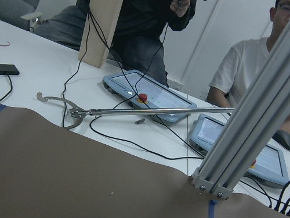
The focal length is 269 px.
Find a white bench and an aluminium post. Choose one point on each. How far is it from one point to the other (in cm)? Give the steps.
White bench: pixel (33, 61), depth ≈ 91.2 cm
Aluminium post: pixel (259, 131), depth ≈ 40.0 cm
Difference in the image plane ≈ 57.6 cm
Depth difference = 91.2 - 40.0 = 51.2 cm
Distance = √(difference in the image plane² + depth difference²) = √(57.6² + 51.2²) = 77.1 cm
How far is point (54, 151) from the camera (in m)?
0.435
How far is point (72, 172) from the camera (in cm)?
41.1
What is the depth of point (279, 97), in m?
0.370
